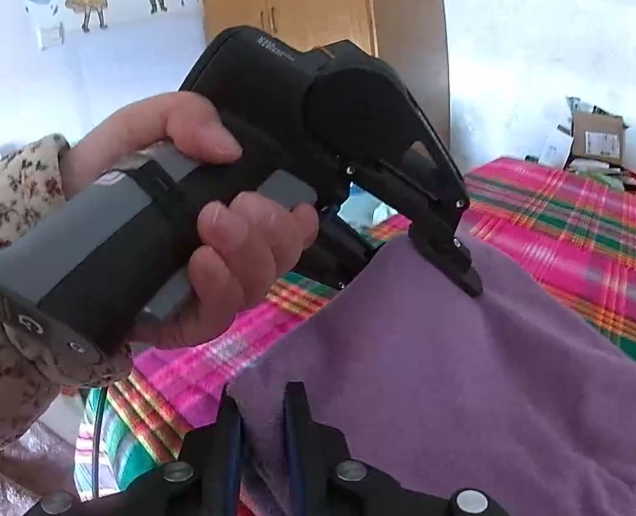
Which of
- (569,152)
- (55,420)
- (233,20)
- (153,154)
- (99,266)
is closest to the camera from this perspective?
(99,266)

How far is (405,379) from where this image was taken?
158mm

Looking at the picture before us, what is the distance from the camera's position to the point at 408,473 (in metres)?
0.127

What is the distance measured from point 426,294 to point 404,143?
80 millimetres

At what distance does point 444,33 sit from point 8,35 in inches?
63.96

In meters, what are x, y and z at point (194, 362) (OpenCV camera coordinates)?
(-0.084, 0.072, 0.255)

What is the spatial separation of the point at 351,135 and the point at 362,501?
0.121 metres

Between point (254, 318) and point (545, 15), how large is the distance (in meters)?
1.523

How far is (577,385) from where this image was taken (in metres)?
0.163

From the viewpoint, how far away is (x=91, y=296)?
0.074 m

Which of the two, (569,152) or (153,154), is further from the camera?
(569,152)

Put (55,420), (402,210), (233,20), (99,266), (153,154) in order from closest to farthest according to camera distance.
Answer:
(99,266) → (153,154) → (402,210) → (55,420) → (233,20)

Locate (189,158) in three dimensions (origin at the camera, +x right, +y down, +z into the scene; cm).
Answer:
(-3.8, -3.1, 11.2)

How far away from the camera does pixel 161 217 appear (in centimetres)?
9.5

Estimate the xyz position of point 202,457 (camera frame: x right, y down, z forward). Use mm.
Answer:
(-26, 47, 82)

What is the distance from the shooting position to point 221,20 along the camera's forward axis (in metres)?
1.362

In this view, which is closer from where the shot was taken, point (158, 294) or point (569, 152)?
point (158, 294)

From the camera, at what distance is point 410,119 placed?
144mm

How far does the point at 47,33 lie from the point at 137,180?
1.502 meters

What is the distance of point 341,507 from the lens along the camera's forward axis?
68 mm

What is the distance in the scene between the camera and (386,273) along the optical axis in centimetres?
19.7

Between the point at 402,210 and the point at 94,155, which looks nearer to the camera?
the point at 94,155

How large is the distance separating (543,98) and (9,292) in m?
1.616
